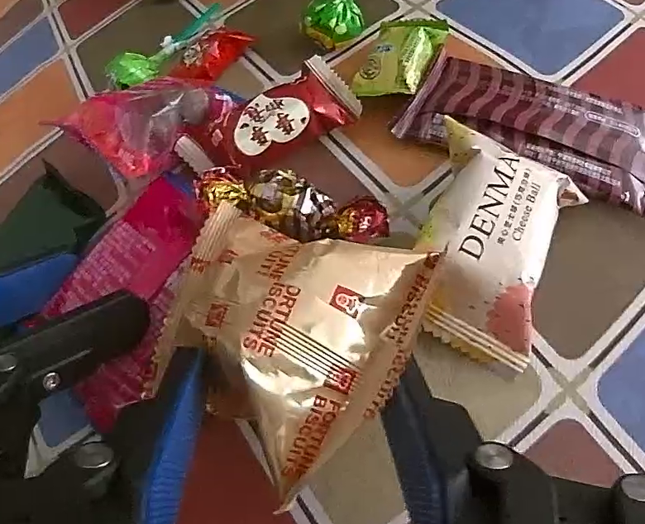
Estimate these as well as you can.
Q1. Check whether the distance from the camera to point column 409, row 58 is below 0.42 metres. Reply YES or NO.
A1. YES

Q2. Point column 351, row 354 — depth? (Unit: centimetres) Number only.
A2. 10.6

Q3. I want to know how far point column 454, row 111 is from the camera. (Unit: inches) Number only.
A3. 6.4

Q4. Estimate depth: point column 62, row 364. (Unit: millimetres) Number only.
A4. 119

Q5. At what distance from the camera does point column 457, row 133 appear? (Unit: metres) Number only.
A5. 0.140

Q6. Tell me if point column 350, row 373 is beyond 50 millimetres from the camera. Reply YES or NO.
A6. YES

